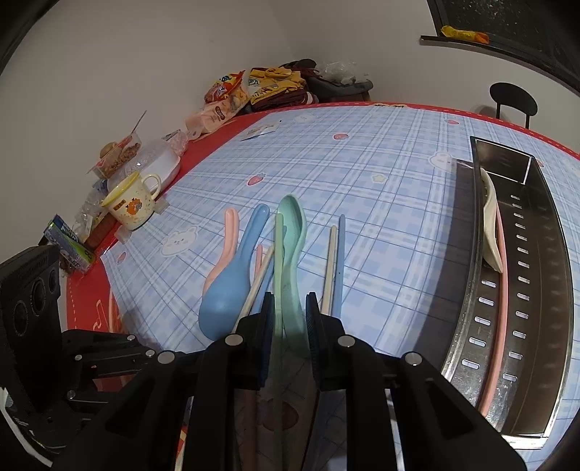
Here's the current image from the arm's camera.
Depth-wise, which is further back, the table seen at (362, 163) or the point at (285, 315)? table seen at (362, 163)
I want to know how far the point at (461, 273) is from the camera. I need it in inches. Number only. 5.1
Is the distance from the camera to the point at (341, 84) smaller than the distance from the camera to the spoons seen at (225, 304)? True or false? False
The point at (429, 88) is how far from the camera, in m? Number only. 0.753
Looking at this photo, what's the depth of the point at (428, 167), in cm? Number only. 22.0
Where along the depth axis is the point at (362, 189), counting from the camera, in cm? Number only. 22.9
